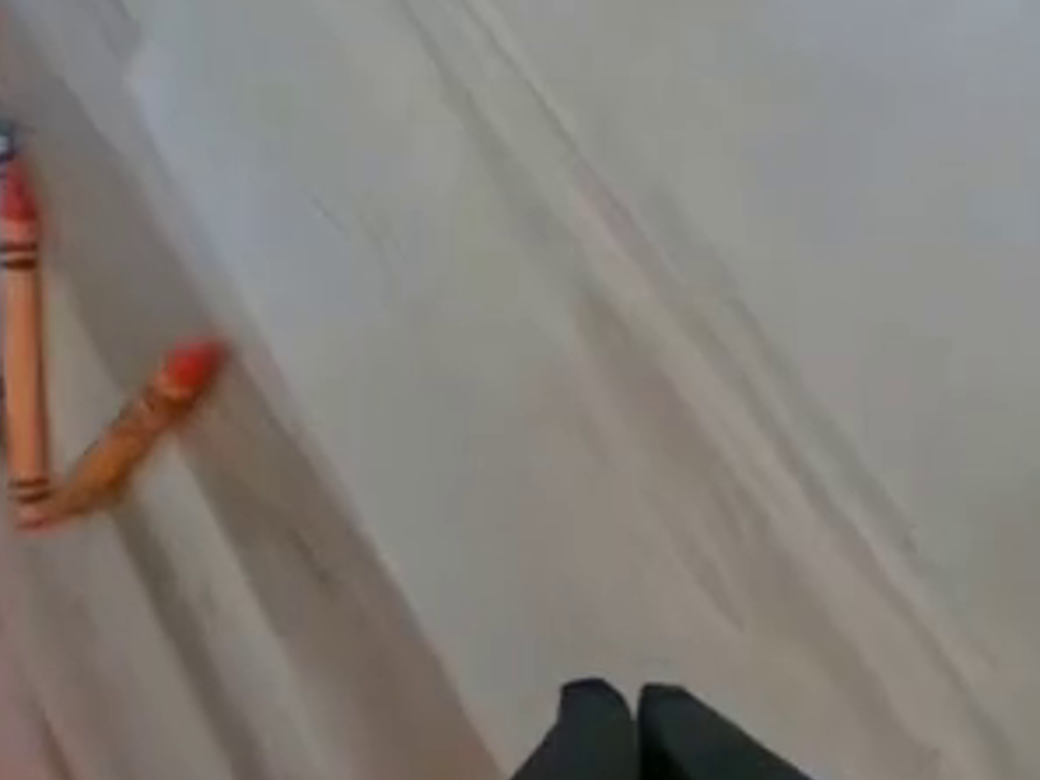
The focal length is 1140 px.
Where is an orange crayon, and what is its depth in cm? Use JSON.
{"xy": [15, 204], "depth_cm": 26.4}
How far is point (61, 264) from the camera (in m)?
0.261
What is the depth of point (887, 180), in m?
0.121
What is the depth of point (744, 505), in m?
0.143
